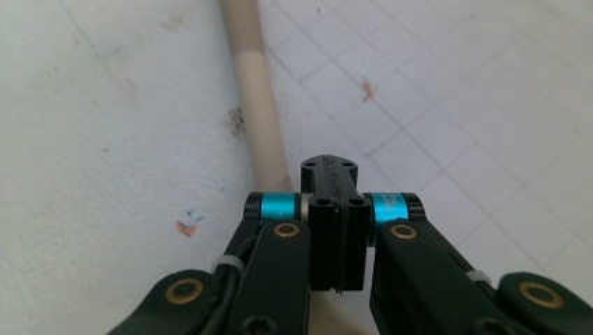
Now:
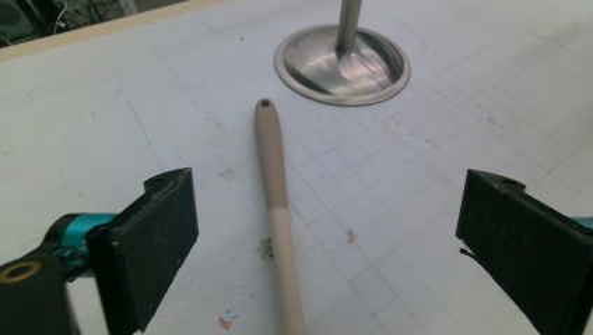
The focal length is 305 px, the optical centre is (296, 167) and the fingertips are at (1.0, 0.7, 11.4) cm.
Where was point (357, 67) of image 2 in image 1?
out of view
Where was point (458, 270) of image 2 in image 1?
[539, 123]
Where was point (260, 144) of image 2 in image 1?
out of view
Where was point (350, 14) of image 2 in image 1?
out of view
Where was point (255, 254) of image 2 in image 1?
[223, 131]
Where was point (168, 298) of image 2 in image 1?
[103, 201]
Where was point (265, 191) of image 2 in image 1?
[229, 38]
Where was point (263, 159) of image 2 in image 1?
out of view
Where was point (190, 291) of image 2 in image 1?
[134, 189]
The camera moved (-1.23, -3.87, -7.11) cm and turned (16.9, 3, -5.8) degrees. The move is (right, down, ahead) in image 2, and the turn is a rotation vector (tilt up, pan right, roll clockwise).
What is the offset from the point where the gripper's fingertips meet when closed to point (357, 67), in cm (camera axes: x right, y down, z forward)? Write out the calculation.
In image 1: out of view, so can't triangulate
Depth by eye ≈ 31.8 cm
Right of the camera = (x − centre x) × depth / focal length = (357 − 296) × 31.8 / 305 = 6.4 cm
Down from the camera = (y − centre y) × depth / focal length = (67 − 167) × 31.8 / 305 = -10.4 cm
From the fingertips = (right, down, depth) − fingertips = (6.4, -10.4, 31.8) − (1.0, 0.7, 11.4) = (5.4, -11.1, 20.4) cm
Between the fingers? no
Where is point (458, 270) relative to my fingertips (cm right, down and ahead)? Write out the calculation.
In image 1: (539, 123)
Lens distortion: small
With the camera's turn undone = (539, 123) rotated by (-16.9, -3, 5.8) degrees = (515, 237)
Disparity in x = 515 − 458 = 57 px
Pixels from centre = 515 − 296 = 219 px
Depth = (focal length × move right − pixels from centre × move ahead) / disparity = (305 × (-1.23) − 219 × (-7.11)) / 57 = (-375.15 − (-1557.09)) / 57 = 1181.94 / 57 = 20.7 cm
Right of the camera ≈ 11.1 cm
Down from the camera ≈ 7.1 cm
From the fingertips = (right, down, depth) − fingertips = (11.1, 7.1, 20.7) − (1.0, 0.7, 11.4) = (10.1, 6.4, 9.3) cm
Between the fingers? no
